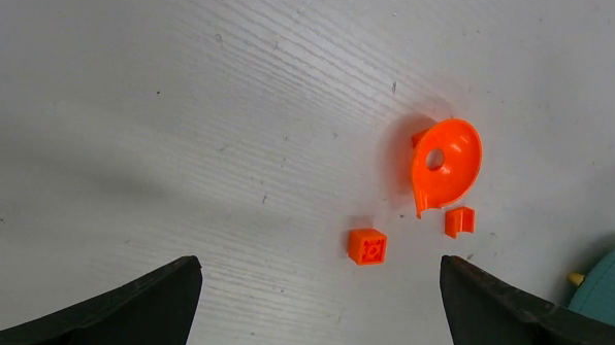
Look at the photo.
In this photo, would you say the small orange stub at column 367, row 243 is down or up from the orange disc?
down
Determine whether the orange disc must move left or right to become horizontally centred in the image.
left
Horizontally in the frame, is the small orange stub to the right or left of the hand?
right
